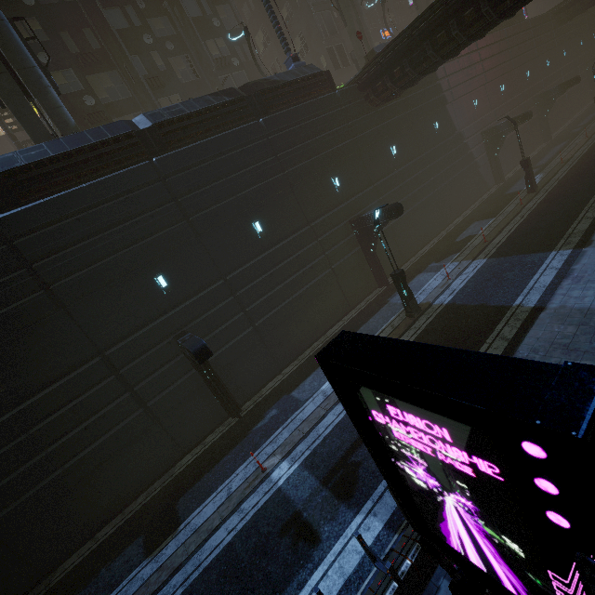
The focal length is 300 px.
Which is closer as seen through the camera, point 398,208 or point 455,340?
point 455,340

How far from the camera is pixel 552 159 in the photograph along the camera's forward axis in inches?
1029

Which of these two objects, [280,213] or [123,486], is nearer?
[123,486]

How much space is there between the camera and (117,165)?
41.3 feet

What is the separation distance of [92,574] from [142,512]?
2054mm

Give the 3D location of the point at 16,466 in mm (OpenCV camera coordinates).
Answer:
(-10081, 6049, 10664)

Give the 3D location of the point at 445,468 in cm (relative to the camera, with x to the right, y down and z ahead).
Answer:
(138, 159, 277)

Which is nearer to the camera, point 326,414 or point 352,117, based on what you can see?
point 326,414

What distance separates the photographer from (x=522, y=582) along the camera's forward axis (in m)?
2.92

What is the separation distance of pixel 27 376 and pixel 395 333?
15.0 meters

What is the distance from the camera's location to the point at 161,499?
11.9 m

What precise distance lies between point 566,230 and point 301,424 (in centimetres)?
1606

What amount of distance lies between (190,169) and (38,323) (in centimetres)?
871

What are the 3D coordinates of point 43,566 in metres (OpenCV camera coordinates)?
(-9.60, 10.16, 11.23)

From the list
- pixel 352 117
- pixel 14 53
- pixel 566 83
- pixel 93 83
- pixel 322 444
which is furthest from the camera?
pixel 566 83

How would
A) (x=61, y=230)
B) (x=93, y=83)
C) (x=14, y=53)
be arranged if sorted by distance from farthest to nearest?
(x=93, y=83), (x=14, y=53), (x=61, y=230)

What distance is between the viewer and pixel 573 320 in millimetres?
9852

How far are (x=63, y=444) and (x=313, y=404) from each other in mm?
9731

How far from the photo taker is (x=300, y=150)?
657 inches

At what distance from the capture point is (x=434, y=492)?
3256mm

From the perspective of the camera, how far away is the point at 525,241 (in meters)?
15.9

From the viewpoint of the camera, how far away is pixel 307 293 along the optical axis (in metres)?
17.0

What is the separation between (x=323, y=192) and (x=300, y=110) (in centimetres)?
461
